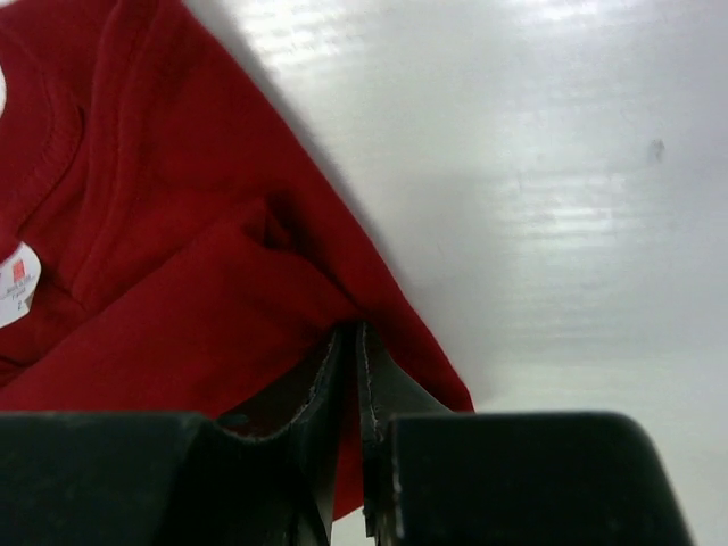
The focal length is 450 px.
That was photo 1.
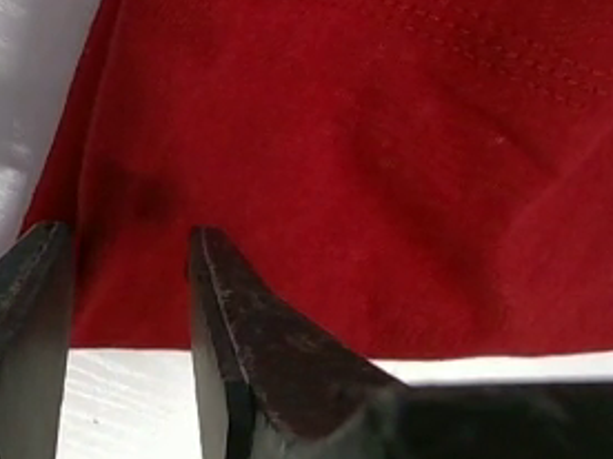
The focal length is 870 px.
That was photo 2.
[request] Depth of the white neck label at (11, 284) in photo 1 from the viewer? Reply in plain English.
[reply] Maybe 15.8 cm.
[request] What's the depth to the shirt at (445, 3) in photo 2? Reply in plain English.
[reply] Approximately 17.2 cm.
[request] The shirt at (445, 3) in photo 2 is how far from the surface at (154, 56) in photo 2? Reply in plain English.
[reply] Somewhere around 5.9 cm.
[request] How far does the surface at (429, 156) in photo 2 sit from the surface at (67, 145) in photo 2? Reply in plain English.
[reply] 7.5 cm or so.
